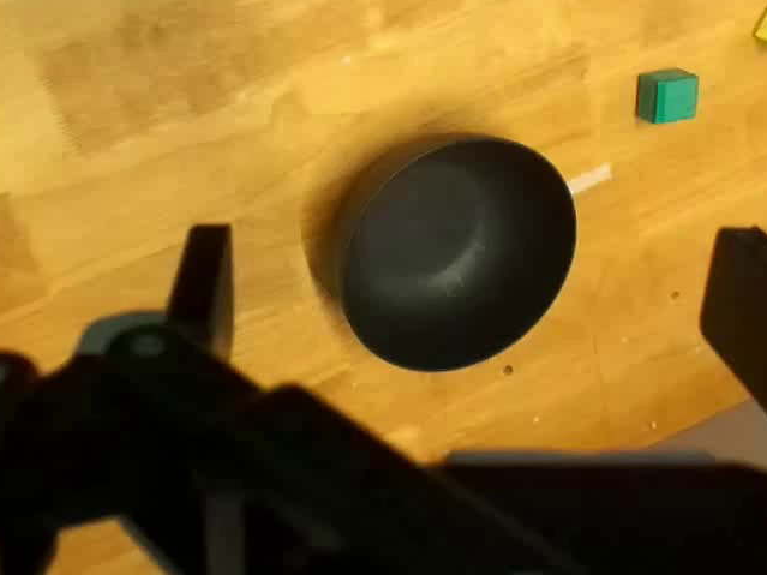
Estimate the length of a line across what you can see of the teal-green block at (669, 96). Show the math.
Real span ≈ 4.3 cm
Opposite edges: (637, 96), (697, 96)
Apparent span = 697 - 637 = 60 px
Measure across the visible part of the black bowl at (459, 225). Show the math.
Real span ≈ 16.6 cm
Opposite edges: (454, 138), (454, 367)
Apparent span = 367 - 138 = 229 px
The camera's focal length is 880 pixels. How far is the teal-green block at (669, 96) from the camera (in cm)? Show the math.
Depth = focal length * real span / apparent span = 880 * 4.3 / 60 = 63.1 cm
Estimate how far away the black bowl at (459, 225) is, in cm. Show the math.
Depth = focal length * real span / apparent span = 880 * 16.6 / 229 = 63.8 cm
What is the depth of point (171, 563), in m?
0.11
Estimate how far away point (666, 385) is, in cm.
79.6
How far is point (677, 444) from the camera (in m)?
0.82
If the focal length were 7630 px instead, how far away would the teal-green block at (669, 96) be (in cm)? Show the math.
Depth = focal length * real span / apparent span = 7630 * 4.3 / 60 = 546.8 cm
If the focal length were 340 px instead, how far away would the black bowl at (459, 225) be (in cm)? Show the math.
Depth = focal length * real span / apparent span = 340 * 16.6 / 229 = 24.6 cm
